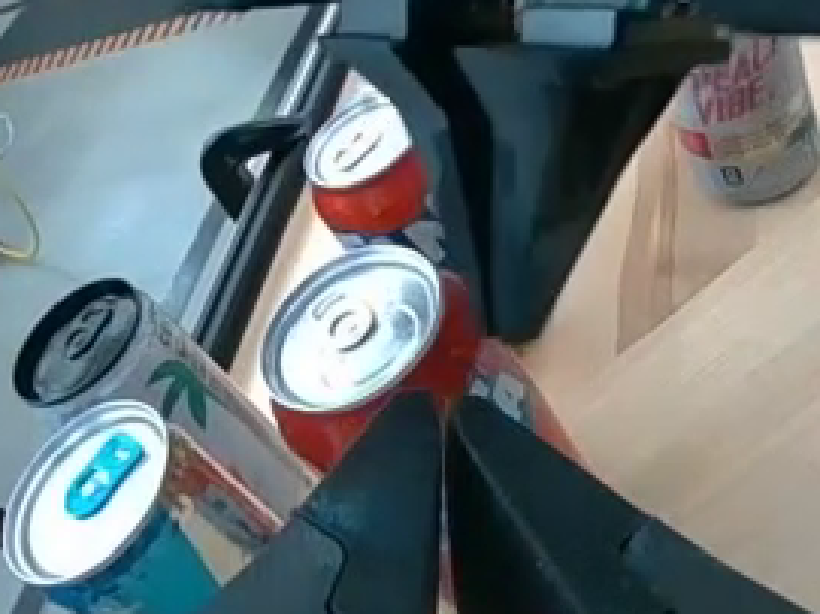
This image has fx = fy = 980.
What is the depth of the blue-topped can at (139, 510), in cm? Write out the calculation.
Actual size ≈ 4.9 cm
Edges: (58, 602), (194, 449)
Size in the image = √((194 - 58)² + (602 - 449)²) = 205 px
Distance from the camera = focal length × actual size / size in the image = 980 × 4.9 / 205 = 23.4 cm
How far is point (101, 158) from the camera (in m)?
2.694
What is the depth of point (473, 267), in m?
0.229
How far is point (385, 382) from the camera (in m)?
0.237
